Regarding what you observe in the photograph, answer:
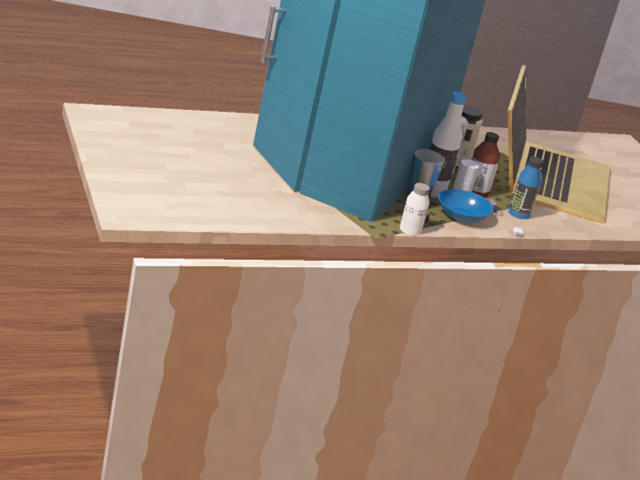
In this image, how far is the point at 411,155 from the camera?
2623 millimetres

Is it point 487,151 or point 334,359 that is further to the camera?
point 487,151

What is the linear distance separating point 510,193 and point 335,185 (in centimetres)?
46.1

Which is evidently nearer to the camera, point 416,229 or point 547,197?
point 416,229

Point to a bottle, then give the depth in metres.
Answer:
(448,141), 2.632 metres

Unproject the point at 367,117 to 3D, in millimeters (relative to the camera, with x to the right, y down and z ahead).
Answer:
(94, -241, 2450)

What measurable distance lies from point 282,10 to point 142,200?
1.617 feet

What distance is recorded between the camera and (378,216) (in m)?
2.563

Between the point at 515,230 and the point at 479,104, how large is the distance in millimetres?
1817

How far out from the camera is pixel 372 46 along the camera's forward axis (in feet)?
7.839

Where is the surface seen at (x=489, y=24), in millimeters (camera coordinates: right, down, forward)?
(574, -730, 4214)

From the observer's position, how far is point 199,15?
588.2 centimetres

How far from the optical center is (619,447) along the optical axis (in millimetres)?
2563

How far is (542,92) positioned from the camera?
4426 mm

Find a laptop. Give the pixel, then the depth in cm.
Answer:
(560,169), 293.4 cm

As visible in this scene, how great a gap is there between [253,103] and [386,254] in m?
1.218

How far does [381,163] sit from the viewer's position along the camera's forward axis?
2475 mm

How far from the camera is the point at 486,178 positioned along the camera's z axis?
106.86 inches

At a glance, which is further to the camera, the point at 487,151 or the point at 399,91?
the point at 487,151
